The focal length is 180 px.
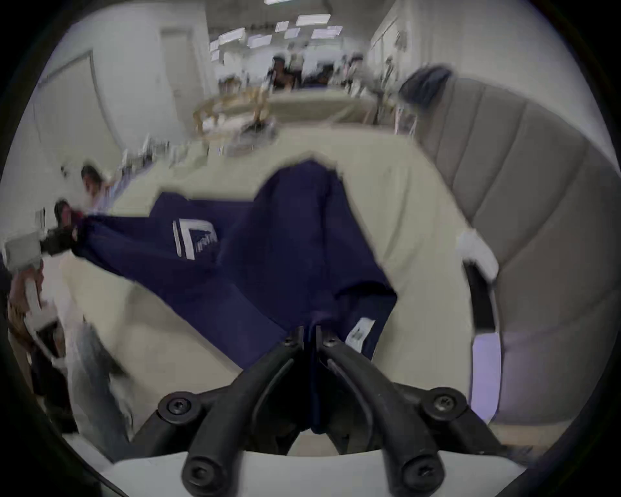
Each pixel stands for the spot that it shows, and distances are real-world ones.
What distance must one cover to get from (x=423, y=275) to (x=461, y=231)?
0.164 meters

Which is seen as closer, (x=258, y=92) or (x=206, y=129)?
(x=206, y=129)

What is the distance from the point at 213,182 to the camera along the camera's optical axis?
433mm

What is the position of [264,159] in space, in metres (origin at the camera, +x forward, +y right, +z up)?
(0.479, -0.134, 0.259)

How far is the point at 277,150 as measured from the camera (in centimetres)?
50.5

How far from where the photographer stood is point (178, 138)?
2.068 metres

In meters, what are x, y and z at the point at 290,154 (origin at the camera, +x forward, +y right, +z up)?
(0.484, -0.057, 0.272)

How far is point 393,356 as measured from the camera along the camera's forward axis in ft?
0.675

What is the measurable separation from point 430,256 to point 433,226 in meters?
0.077

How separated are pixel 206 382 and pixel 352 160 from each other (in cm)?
56.9

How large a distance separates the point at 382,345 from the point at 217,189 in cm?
47.8

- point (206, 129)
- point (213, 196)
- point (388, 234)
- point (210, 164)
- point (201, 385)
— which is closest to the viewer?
point (201, 385)

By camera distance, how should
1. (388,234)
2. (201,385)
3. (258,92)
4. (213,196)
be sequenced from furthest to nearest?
(258,92), (213,196), (388,234), (201,385)

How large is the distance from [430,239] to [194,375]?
0.461 metres

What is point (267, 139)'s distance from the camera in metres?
0.564

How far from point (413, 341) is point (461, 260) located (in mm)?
188

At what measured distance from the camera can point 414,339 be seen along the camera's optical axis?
21.4cm

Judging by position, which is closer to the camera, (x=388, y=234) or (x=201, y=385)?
(x=201, y=385)

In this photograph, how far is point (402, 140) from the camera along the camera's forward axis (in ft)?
1.804

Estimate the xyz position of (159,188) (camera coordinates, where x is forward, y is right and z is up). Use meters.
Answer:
(0.460, -0.510, 0.205)

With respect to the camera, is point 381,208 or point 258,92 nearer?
point 381,208

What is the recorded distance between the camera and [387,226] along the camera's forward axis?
0.324 metres

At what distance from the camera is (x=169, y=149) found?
667mm
